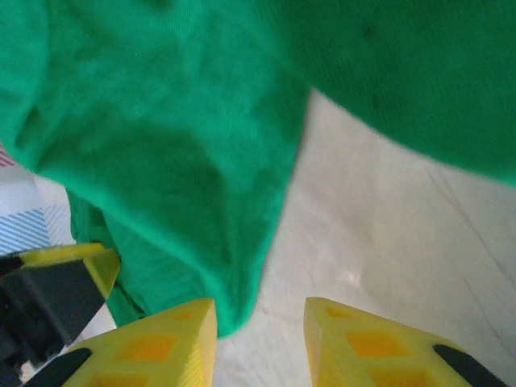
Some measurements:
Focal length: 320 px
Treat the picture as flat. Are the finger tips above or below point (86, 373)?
above
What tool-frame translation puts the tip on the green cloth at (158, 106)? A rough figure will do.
41mm left; 47mm up; 65mm forward
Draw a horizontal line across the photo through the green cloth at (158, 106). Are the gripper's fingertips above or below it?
below
